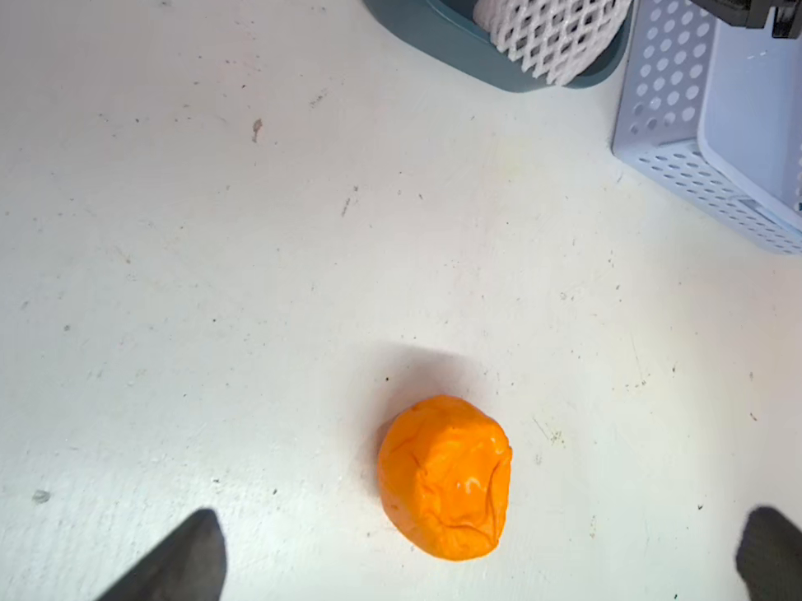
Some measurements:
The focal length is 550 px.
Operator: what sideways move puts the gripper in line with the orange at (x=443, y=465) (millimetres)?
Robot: 18 millimetres to the left, roughly.
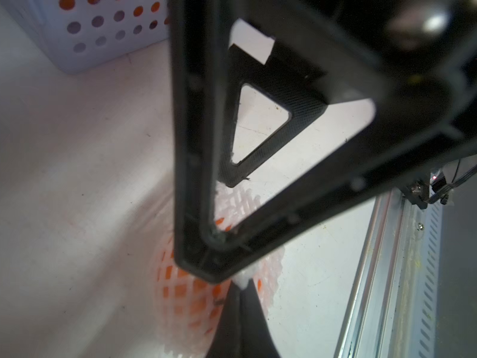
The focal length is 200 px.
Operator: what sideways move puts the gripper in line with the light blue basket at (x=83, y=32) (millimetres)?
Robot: 99 millimetres to the left, roughly.
